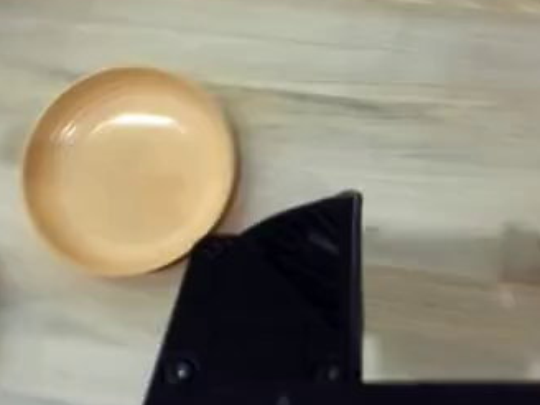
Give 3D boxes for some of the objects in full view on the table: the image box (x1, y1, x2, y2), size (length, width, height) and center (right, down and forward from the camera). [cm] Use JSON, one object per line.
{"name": "orange bowl", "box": [21, 68, 237, 277], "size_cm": [17.6, 17.2, 1.5], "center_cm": [-11.7, -2.9, 53.2]}

